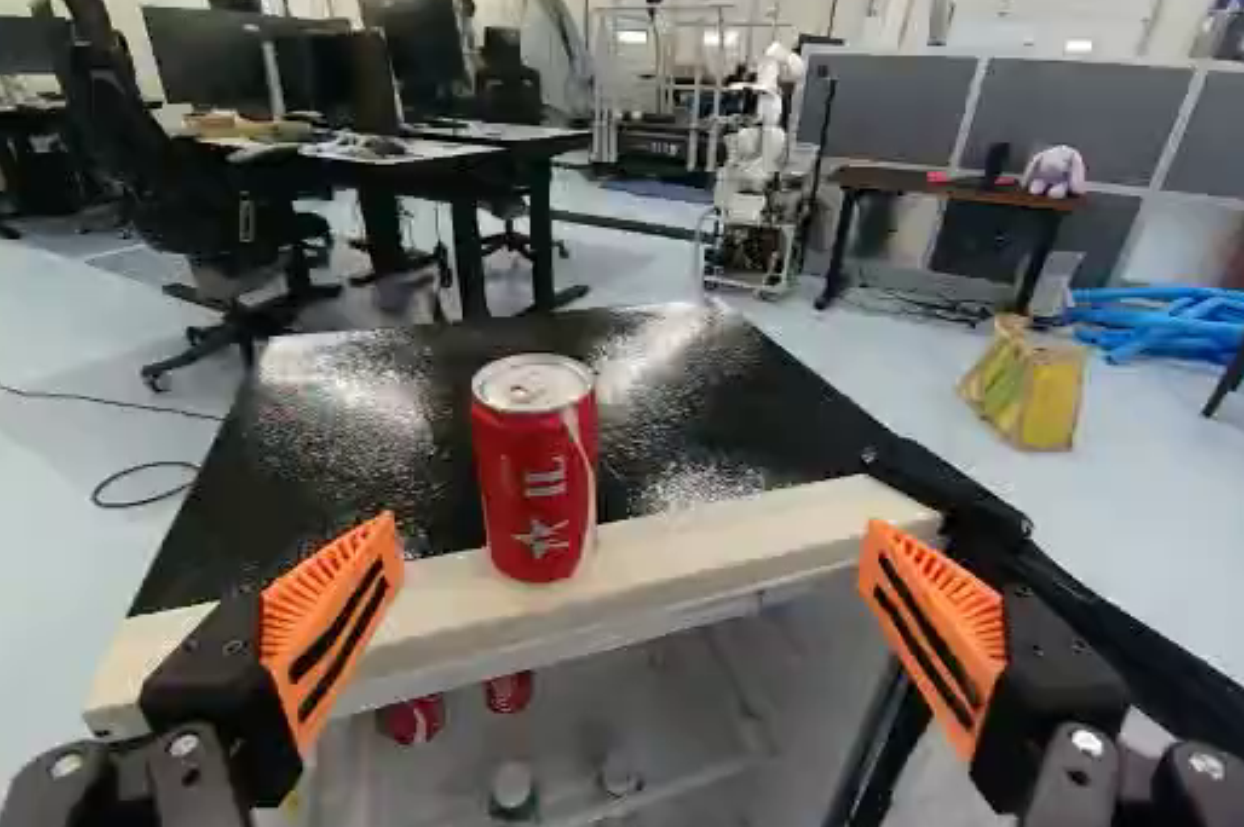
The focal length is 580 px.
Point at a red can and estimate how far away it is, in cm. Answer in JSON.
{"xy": [536, 470], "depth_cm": 25.3}
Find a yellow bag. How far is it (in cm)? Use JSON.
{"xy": [1027, 385], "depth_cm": 188.6}
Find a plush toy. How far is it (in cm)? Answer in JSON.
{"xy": [1051, 172], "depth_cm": 256.0}
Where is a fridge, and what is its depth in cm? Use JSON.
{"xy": [674, 385], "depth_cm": 48.4}
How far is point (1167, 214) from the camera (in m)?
2.765
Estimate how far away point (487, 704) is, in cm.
64.9
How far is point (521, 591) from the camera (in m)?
0.285
